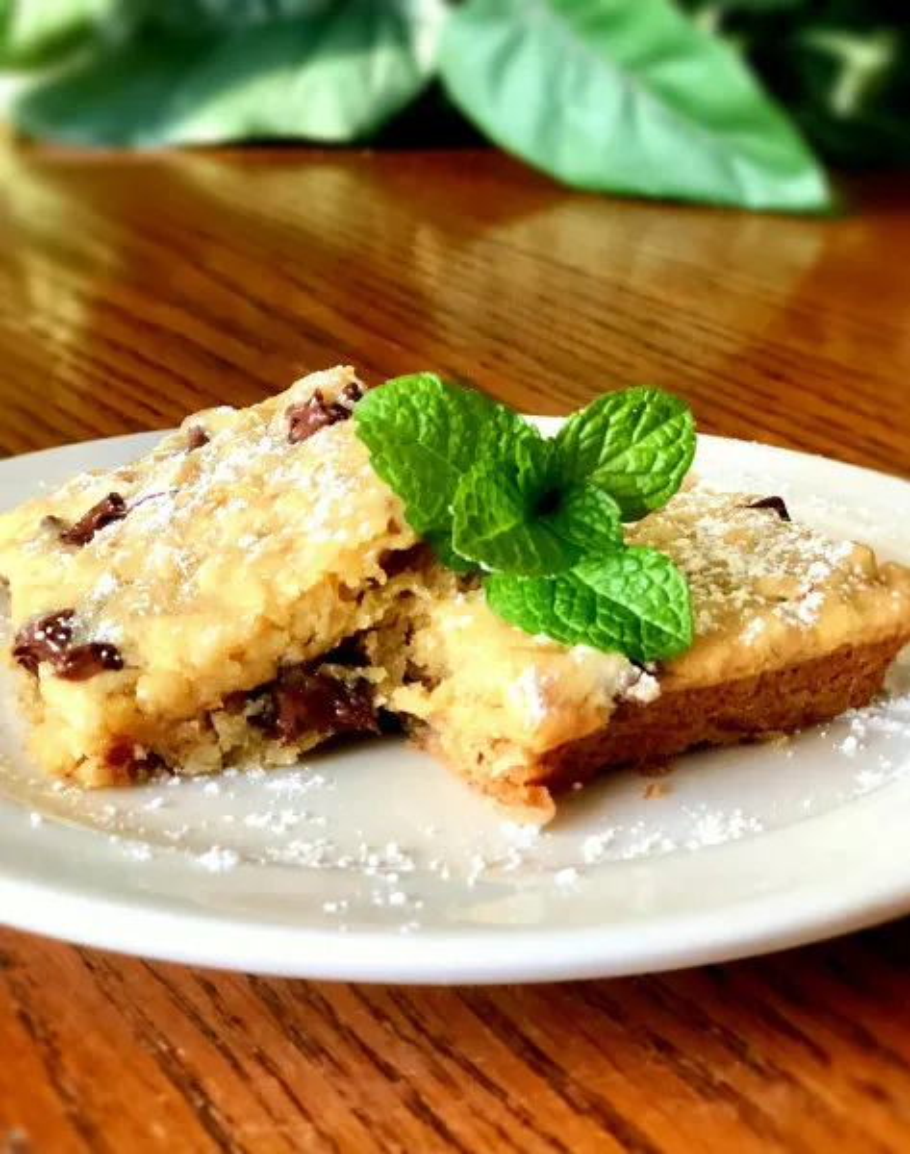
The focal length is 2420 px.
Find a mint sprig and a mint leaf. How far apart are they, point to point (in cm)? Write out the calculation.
Mint sprig: pixel (541, 504), depth ≈ 31.7 cm
Mint leaf: pixel (603, 604), depth ≈ 30.5 cm
Offset in the image plane ≈ 1.5 cm
Depth offset = 31.7 - 30.5 = 1.2 cm
Total distance = √(offset in the image plane² + depth offset²) = √(1.5² + 1.2²) = 1.9 cm
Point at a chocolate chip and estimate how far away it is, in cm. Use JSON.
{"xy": [312, 706], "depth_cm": 31.2}
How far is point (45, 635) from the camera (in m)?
0.312
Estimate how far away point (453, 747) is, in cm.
31.1
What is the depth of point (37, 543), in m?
0.334
